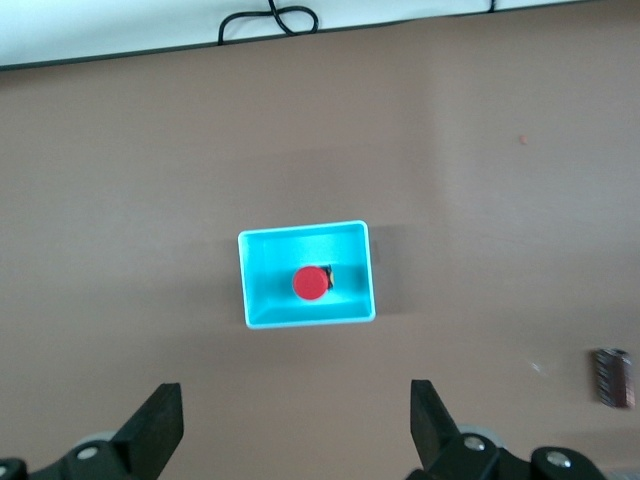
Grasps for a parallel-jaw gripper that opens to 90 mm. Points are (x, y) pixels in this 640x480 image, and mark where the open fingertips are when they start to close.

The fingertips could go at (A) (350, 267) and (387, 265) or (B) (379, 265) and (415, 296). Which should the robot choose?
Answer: A

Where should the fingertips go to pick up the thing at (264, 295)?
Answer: [[298, 300], [303, 333]]

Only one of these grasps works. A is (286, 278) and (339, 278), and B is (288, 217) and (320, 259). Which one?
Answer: A

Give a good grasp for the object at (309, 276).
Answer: [[297, 260], [329, 301]]

